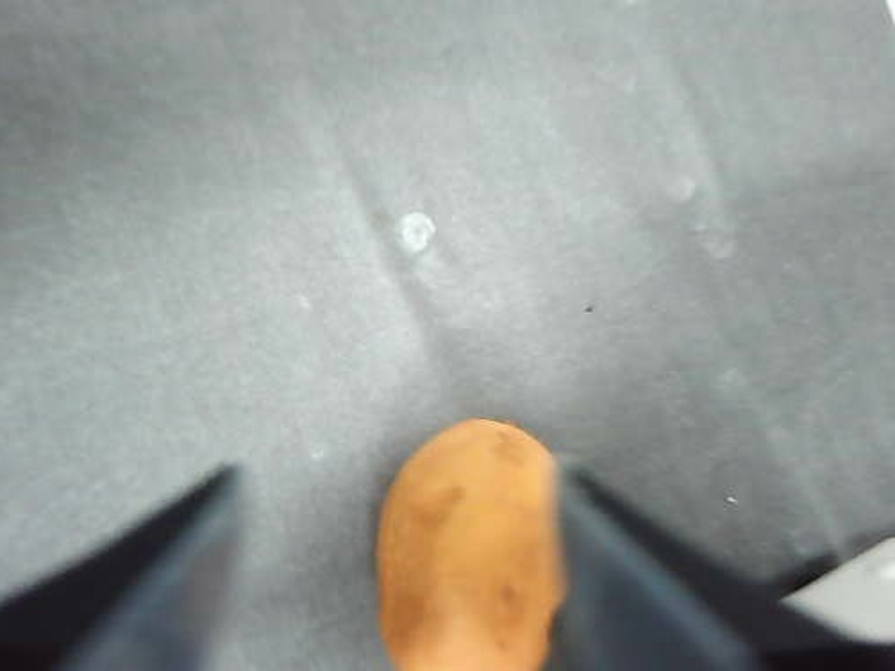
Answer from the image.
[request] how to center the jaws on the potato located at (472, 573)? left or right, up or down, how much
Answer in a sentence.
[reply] Move the gripper 0.8 in to the right and 3.6 in down.
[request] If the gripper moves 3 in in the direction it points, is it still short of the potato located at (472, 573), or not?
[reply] yep
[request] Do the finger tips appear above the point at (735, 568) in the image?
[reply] Yep.
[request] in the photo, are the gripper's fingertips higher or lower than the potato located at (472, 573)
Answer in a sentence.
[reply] In the photo, the gripper's fingertips appear higher than the potato located at (472, 573).
